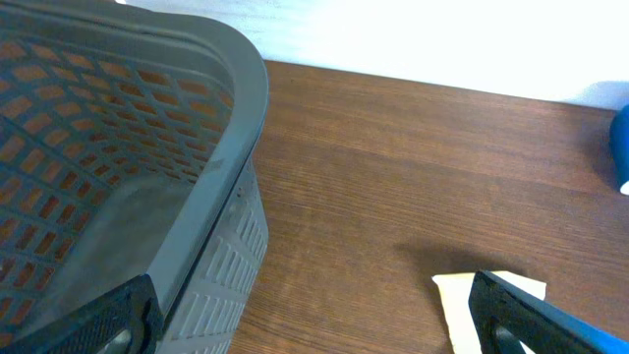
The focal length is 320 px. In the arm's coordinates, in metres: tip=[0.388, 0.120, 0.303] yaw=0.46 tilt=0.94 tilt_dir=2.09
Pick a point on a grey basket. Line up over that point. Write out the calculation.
Grey basket: pixel (134, 87)
Spot straight below the gripper: (333, 329)
Error right in the picture ≈ -0.166 m
Error up in the picture ≈ 0.185 m
Picture right, in the arm's axes = (cos(yaw), sin(yaw)) = (cos(0.46), sin(0.46)) = (0.896, 0.444)
Picture up, in the arm's axes = (-sin(yaw), cos(yaw)) = (-0.444, 0.896)
Move = error right × picture right + error up × picture up = -0.166 × (0.896, 0.444) + 0.185 × (-0.444, 0.896) = (-0.231, 0.092) m
New position = tip + move = (0.388, 0.120) + (-0.231, 0.092) = (0.157, 0.212) m
Distance to move = √((-0.231)² + 0.092²) = 0.249 m
Lined up to begin with (within 0.02 m)? 0.249 ≥ 0.02, so no
